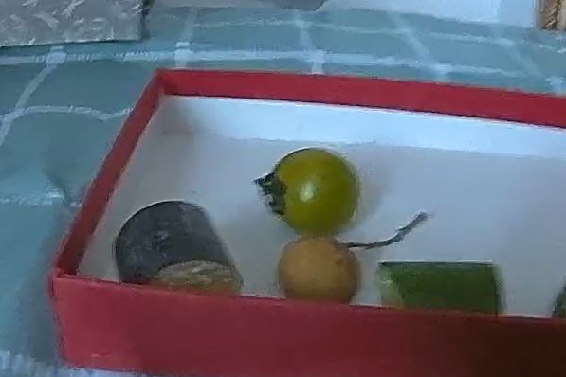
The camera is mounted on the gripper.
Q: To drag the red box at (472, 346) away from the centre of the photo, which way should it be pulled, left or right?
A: right
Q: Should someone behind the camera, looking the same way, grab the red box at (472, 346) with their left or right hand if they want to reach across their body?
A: left
